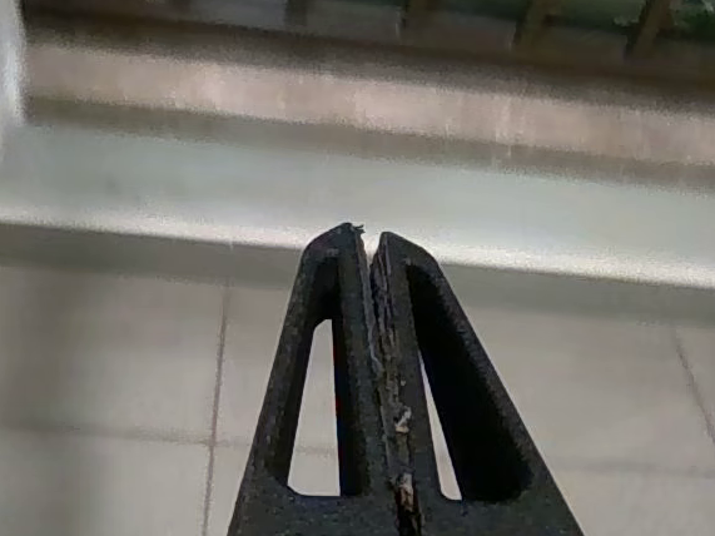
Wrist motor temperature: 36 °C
(1) Is point x=574, y=266 more in the foreground than point x=198, y=500? Write 1 for yes and 0 for no.
Solution: 0
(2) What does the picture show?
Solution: A closed two-fingered gripper points over a tiled surface towards a pale ledge, with dark slats and some greenery at the top.
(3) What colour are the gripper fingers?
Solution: Black
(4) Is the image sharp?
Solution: No, it's grainy and soft
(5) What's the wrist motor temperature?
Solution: The wrist motor is at 36 °C.
(6) what is distance of point x=169, y=99 to the camera
Solution: approximately 0.83m
